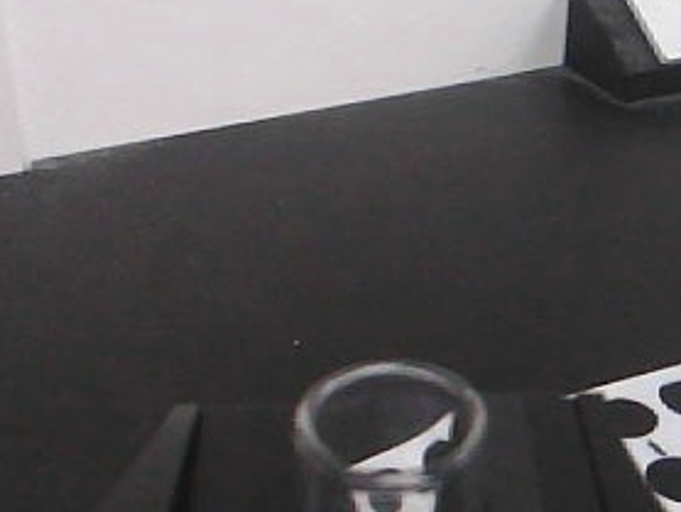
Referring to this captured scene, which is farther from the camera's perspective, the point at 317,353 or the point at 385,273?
the point at 385,273

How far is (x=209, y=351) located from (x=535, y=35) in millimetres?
437

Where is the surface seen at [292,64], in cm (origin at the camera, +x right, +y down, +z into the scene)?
(-3.4, -13.8, 86.4)

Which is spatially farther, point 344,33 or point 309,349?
point 344,33

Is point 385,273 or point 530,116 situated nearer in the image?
point 385,273

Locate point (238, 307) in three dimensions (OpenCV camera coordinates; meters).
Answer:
(-0.055, 0.028, 0.658)

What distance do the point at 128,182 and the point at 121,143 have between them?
6.3cm

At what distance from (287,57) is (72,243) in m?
0.227

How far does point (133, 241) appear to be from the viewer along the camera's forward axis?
72.6 cm

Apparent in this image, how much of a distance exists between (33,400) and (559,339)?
10.37 inches

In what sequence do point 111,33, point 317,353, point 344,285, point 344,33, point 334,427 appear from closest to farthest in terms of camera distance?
1. point 334,427
2. point 317,353
3. point 344,285
4. point 111,33
5. point 344,33

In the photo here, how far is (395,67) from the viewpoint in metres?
0.897

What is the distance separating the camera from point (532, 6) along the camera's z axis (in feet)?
3.003

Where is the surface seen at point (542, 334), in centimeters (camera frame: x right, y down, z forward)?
(10.5, 4.1, 62.3)

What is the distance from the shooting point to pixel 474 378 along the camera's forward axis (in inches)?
23.35

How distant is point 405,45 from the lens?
2.923ft

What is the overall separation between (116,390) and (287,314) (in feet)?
0.334

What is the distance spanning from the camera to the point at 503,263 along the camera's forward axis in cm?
68.7

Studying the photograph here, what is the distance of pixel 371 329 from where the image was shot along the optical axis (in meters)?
0.634

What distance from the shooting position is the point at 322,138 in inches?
33.25

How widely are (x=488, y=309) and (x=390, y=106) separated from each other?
0.933 feet

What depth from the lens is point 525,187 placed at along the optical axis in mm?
770

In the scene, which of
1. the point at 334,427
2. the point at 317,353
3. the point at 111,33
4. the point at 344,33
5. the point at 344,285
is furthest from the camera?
the point at 344,33
